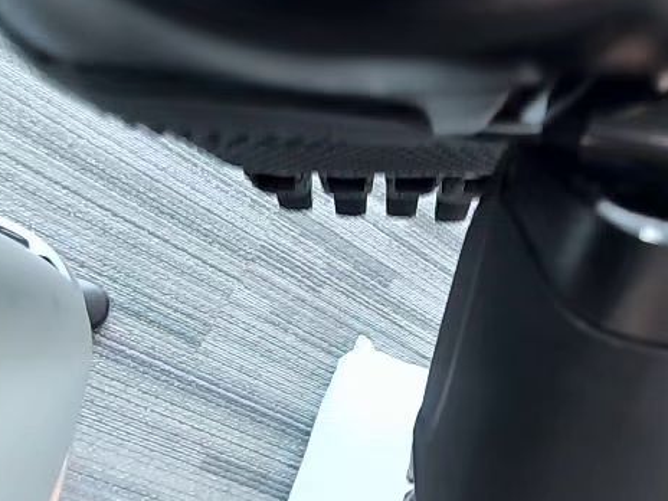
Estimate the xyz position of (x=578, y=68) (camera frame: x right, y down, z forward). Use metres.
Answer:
(0.026, -0.020, 0.044)

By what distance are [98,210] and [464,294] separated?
22.55 inches

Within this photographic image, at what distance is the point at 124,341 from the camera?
0.538 metres

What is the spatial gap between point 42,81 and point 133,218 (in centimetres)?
18.6

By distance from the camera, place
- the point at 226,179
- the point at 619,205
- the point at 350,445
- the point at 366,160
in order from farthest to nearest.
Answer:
1. the point at 226,179
2. the point at 350,445
3. the point at 366,160
4. the point at 619,205

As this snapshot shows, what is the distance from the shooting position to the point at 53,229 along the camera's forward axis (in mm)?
534

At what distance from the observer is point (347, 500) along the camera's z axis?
42.1 centimetres

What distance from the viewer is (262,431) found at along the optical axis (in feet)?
1.860

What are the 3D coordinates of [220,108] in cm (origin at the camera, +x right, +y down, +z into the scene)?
(-1.5, -1.8, 5.9)

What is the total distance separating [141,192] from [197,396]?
0.263m

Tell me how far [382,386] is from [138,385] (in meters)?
0.290

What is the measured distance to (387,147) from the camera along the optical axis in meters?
0.063

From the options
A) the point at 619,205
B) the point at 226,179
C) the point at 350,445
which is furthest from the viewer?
the point at 226,179

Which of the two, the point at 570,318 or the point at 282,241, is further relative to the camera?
the point at 282,241

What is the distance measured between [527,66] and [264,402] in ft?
1.912

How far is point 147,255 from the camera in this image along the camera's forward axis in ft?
1.832

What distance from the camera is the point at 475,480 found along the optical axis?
6.0 centimetres

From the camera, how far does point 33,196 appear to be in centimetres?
53.3

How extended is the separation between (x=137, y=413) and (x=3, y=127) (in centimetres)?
36.0

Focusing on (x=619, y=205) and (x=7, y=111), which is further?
(x=7, y=111)

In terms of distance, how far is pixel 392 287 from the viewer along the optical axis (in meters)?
0.651

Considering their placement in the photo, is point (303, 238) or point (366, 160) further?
point (303, 238)

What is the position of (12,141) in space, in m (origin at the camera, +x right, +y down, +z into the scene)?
(-0.361, -0.122, 0.535)
